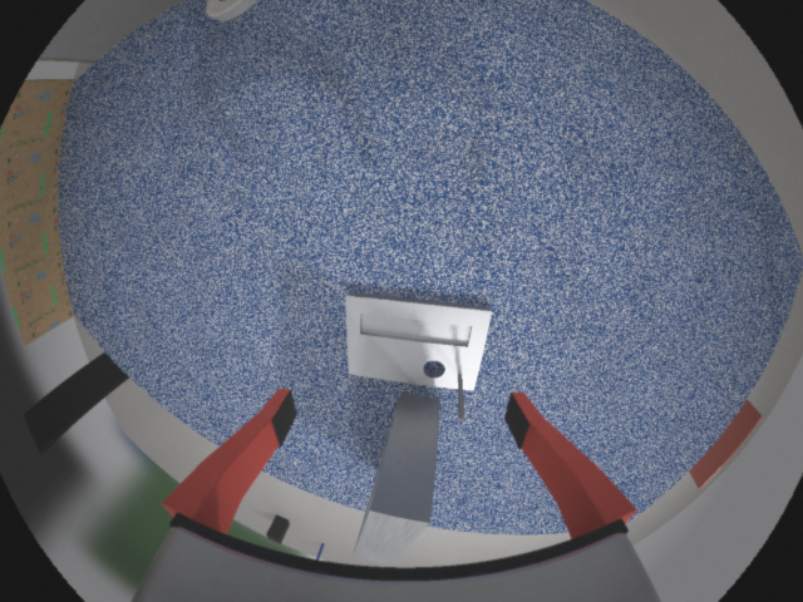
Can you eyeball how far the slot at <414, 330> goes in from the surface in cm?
0.5cm

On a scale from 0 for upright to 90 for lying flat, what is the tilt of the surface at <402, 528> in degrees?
90 deg

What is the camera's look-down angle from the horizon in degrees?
67 deg

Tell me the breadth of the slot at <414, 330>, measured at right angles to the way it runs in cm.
2.2cm

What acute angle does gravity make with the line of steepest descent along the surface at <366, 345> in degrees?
90 deg

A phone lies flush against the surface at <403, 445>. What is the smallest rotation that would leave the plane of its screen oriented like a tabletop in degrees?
90 deg

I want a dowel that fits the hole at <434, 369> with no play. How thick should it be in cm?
2.1cm

